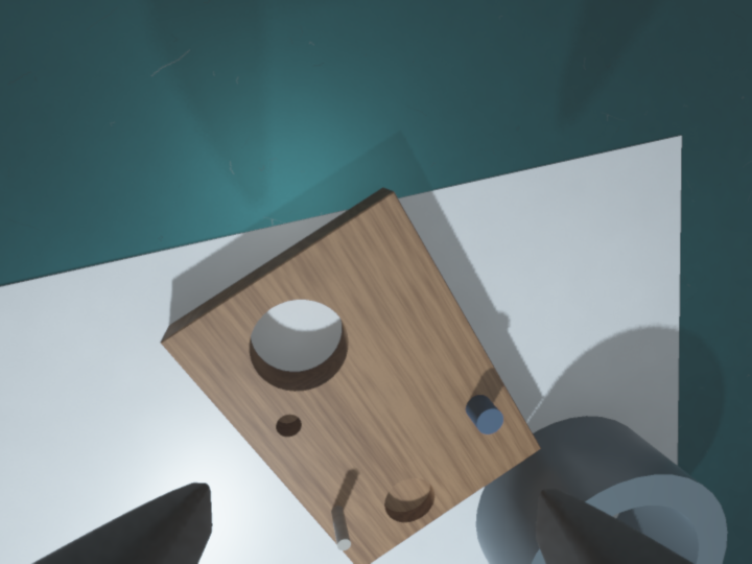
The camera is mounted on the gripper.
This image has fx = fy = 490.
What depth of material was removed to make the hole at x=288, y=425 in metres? 0.010 meters.
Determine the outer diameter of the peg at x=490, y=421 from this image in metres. 0.012 meters.
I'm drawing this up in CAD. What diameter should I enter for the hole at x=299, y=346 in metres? 0.039 meters.
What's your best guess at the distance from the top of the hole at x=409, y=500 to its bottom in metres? 0.007 meters.
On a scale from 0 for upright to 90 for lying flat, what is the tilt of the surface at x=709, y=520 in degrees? 90°.
